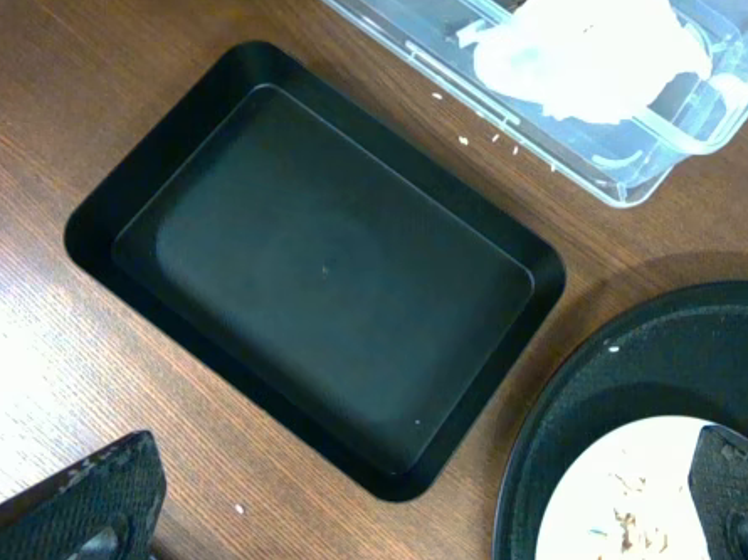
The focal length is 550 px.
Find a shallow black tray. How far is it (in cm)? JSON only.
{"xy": [353, 288], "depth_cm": 37.4}
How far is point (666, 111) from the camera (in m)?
0.420
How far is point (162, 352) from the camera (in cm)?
35.5
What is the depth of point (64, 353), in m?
0.349
